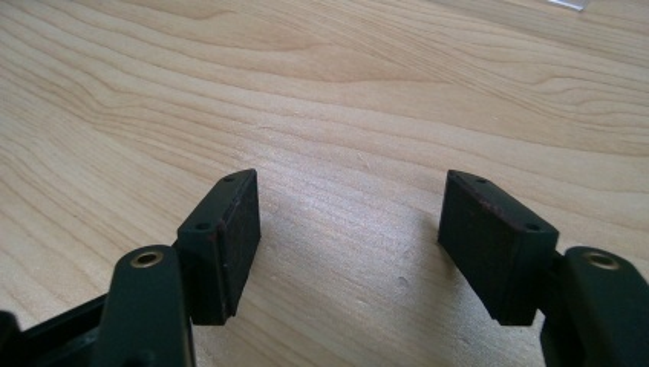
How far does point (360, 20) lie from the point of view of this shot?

around 16.0 cm

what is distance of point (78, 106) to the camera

around 13.3 cm

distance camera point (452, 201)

around 8.6 cm

